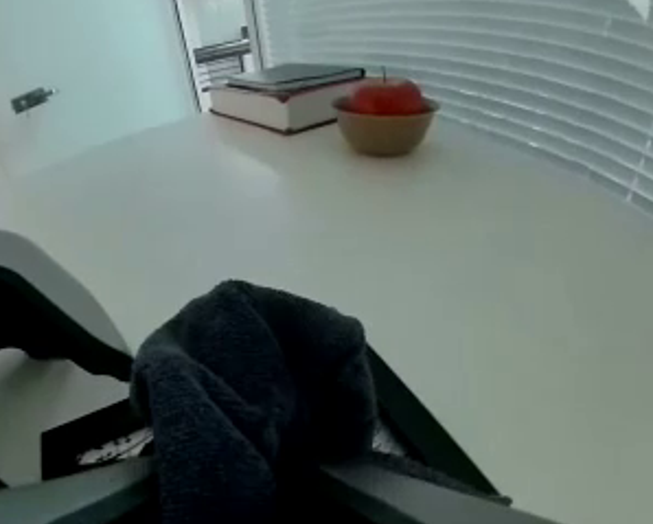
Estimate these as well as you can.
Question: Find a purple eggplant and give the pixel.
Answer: Not visible.

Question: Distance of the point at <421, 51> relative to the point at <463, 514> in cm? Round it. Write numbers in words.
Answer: Sixty-two centimetres.

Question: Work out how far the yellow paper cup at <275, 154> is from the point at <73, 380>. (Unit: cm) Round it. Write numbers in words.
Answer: Not in frame.

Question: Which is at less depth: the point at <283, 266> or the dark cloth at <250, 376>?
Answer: The dark cloth at <250, 376>.

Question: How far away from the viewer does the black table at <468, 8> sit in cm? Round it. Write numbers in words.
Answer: Not visible.

